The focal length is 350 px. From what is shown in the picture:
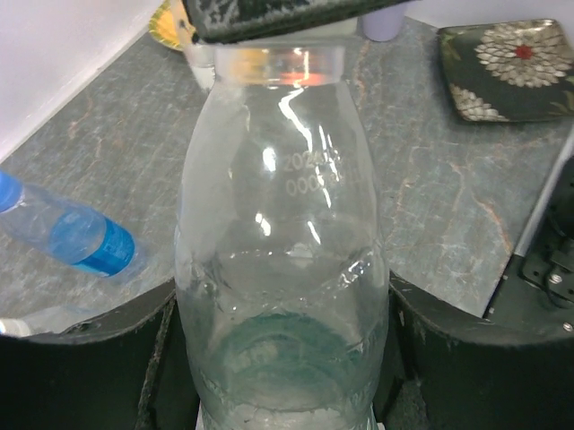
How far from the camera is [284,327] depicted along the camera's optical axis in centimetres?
7.8

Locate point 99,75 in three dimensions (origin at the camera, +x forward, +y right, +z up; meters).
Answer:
(0.610, -0.339, 0.247)

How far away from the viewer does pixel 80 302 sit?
0.449 meters

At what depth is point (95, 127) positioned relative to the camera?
56.3 centimetres

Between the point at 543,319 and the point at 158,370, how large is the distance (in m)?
0.458

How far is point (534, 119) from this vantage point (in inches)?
19.38

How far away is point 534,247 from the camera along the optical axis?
16.73 inches

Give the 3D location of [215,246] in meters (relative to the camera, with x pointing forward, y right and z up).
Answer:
(0.081, -0.018, -0.007)

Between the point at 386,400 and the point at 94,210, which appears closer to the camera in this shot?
the point at 386,400

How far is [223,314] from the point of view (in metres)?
0.080

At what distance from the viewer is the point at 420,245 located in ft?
1.467

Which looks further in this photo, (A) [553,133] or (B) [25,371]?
(A) [553,133]

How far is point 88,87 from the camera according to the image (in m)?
0.601

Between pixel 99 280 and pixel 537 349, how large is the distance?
0.509 metres

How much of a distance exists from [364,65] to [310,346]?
579 mm

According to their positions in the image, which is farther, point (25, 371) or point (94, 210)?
point (94, 210)

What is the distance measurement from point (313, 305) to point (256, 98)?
4.8 centimetres
